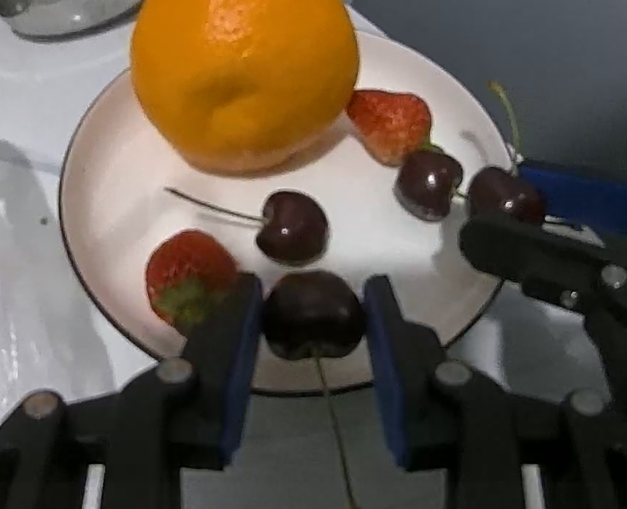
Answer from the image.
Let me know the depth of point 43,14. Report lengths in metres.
The depth is 0.219 metres.
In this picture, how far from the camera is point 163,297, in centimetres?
Estimated at 13.1 centimetres.
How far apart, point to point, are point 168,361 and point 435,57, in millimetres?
It comes to 455 millimetres.
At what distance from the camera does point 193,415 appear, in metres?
Its depth is about 0.075 metres.
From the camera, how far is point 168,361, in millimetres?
83 millimetres.
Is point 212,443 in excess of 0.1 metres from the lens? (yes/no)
No.
